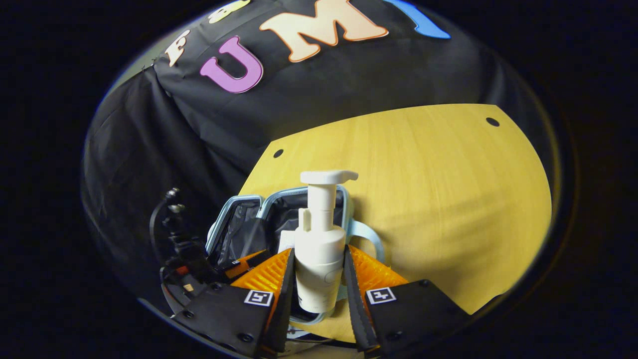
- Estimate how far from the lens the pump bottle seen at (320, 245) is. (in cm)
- Roughly 11.2 cm.
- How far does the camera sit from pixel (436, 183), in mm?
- Roughly 276 mm.
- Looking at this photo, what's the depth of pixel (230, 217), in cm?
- Roughly 48.9 cm.
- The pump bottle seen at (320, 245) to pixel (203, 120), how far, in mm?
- Roughly 1019 mm.
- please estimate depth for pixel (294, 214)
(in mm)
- Roughly 399 mm.
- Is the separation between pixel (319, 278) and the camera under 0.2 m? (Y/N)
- Y.
